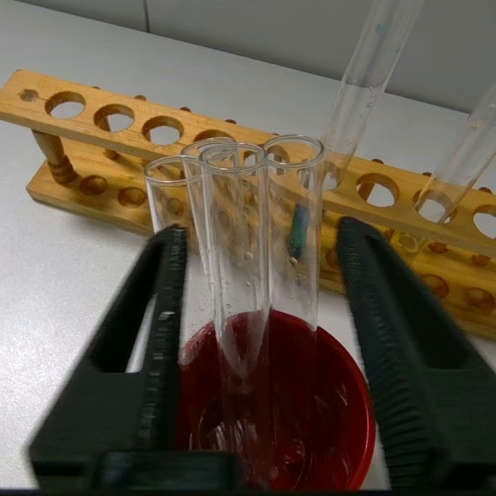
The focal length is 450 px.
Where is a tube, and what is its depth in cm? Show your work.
Location: (344, 116)
Endpoints: (342, 80), (379, 96)
Size in pixels = √((379 − 342)² + (96 − 80)²) = 40 px
Real size ≈ 1.6 cm
Depth = focal length × real size ÷ size in pixels = 450 × 1.6 ÷ 40 = 18.0 cm
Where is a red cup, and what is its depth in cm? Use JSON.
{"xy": [342, 424], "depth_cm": 17.8}
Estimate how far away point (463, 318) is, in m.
0.275
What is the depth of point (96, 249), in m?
0.304
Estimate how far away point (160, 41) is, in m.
0.435
